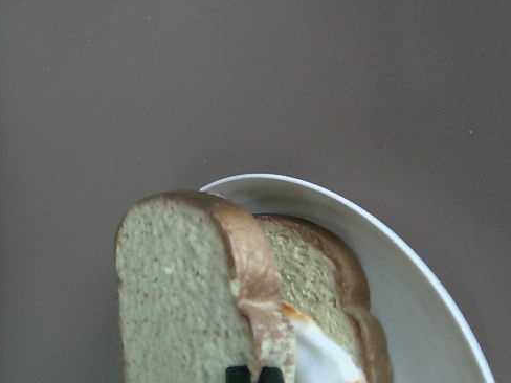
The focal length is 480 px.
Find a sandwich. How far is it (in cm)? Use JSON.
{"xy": [232, 296], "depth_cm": 13.0}
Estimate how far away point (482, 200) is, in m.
0.18
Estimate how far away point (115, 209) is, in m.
0.35
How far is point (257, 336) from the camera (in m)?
0.12
